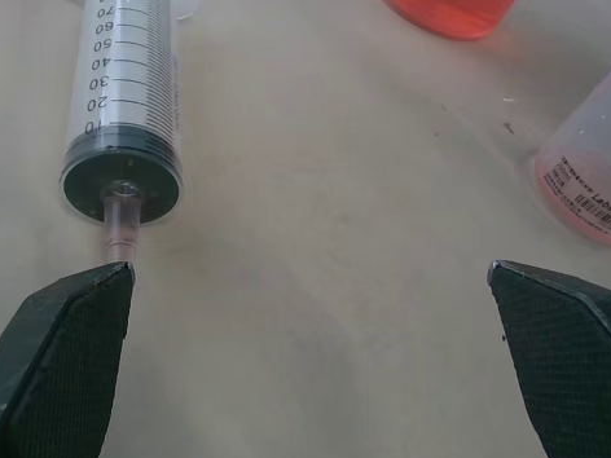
Prompt: What's the depth of the point at (93, 0) in this frame?
1) 35 cm 2) 18 cm
Response: 2

Prompt: What's the depth of the point at (438, 126) in this frame?
1) 12 cm 2) 23 cm 3) 46 cm
Response: 2

Prompt: What's the depth of the point at (343, 246) in this frame?
1) 9 cm 2) 17 cm 3) 5 cm
Response: 2

Prompt: What's the depth of the point at (242, 296) in this frame?
1) 14 cm 2) 25 cm
Response: 1

